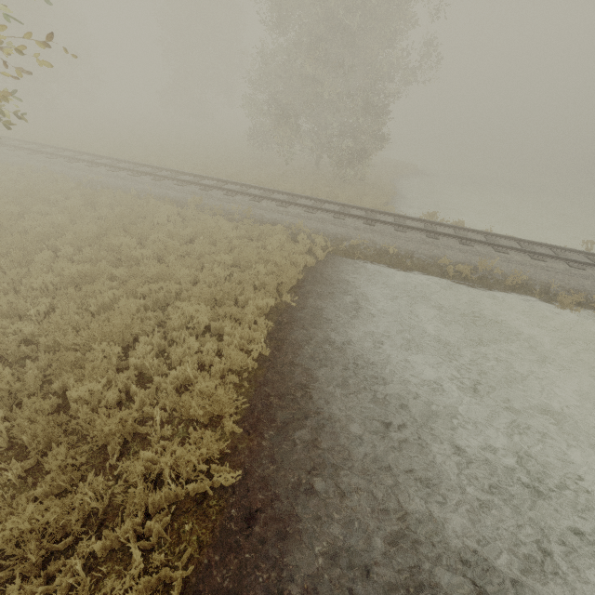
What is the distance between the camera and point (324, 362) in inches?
274

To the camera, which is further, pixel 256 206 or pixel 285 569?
pixel 256 206

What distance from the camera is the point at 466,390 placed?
6.92 metres

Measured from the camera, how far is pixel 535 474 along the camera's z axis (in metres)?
5.42

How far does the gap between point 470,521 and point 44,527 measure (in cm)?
588

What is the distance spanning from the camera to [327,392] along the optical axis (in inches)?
245

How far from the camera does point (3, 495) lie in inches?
159

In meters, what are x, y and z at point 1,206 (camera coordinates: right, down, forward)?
(-10.96, -3.36, 11.02)

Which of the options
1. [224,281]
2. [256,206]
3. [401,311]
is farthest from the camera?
[256,206]

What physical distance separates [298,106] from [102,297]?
2057 centimetres

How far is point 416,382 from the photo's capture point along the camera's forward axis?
6.88m

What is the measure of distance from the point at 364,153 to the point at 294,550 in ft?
68.4

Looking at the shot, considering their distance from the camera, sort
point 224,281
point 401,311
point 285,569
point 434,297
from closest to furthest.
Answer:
point 285,569, point 224,281, point 401,311, point 434,297

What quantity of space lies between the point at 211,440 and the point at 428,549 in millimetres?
3486

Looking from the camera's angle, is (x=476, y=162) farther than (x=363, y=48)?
Yes

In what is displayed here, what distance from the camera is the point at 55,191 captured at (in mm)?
13500

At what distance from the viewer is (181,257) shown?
989 centimetres

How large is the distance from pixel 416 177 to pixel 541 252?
21.7m

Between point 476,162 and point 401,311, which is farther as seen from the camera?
point 476,162

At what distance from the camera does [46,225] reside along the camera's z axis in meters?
10.5

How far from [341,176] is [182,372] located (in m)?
18.8

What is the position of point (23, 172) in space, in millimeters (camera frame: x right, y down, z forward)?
(-14114, -6446, 15336)

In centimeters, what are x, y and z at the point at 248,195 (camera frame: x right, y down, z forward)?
(-244, -510, 1490)
